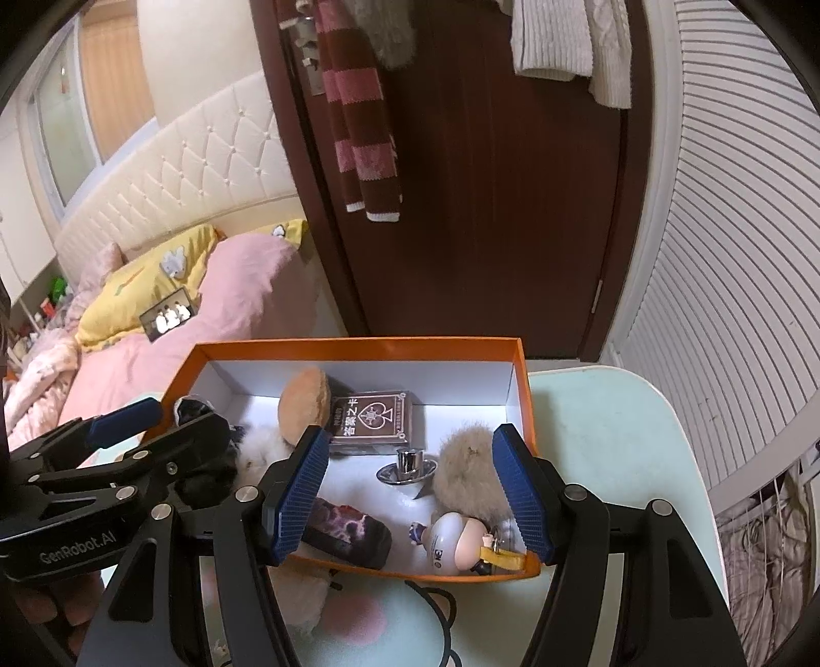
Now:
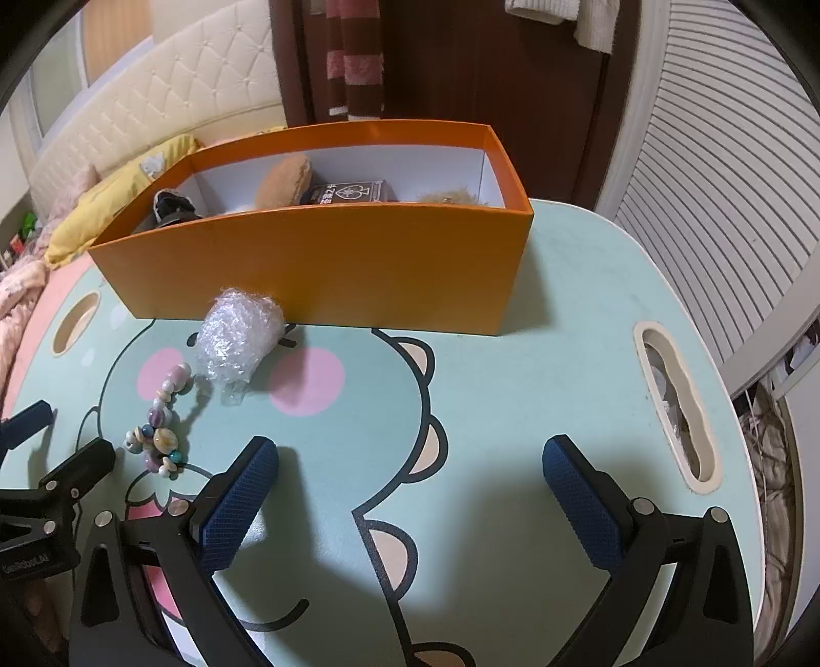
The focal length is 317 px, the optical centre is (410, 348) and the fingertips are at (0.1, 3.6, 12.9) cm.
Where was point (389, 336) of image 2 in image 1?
[421, 587]
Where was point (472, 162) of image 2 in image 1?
[499, 375]
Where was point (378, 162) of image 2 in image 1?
[398, 375]
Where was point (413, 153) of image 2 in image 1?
[433, 368]
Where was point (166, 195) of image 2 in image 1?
[185, 401]
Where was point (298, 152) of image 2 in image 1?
[313, 363]
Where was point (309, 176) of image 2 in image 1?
[329, 400]
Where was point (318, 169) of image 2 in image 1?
[336, 377]
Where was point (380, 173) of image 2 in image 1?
[402, 383]
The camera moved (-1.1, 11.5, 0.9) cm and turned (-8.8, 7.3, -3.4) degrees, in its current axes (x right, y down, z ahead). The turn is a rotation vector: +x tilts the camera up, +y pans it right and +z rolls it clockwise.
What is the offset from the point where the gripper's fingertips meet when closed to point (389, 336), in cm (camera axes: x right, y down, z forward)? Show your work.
Match in image 1: (421, 587)
Lens distortion: too large to triangulate
Depth by eye ~ 14.8 cm
Right of the camera = (x - centre x) * depth / focal length = (389 - 410) * 14.8 / 317 = -1.0 cm
Down from the camera = (y - centre y) * depth / focal length = (336 - 348) * 14.8 / 317 = -0.6 cm
Offset = (right, down, depth) - fingertips = (-1.0, -0.6, 14.8) - (0.1, 3.6, 12.9) = (-1.1, -4.2, 1.9) cm
Would closing now pinch that exact spot? no
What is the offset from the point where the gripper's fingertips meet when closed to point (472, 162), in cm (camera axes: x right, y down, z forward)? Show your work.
Match in image 1: (499, 375)
Lens distortion: too large to triangulate
Depth by eye ~ 18.7 cm
Right of the camera ~ 4.3 cm
Down from the camera ~ -12.7 cm
Offset = (right, down, depth) - fingertips = (4.3, -12.7, 18.7) - (0.1, 3.6, 12.9) = (4.2, -16.3, 5.8) cm
Would closing now pinch that exact spot? no
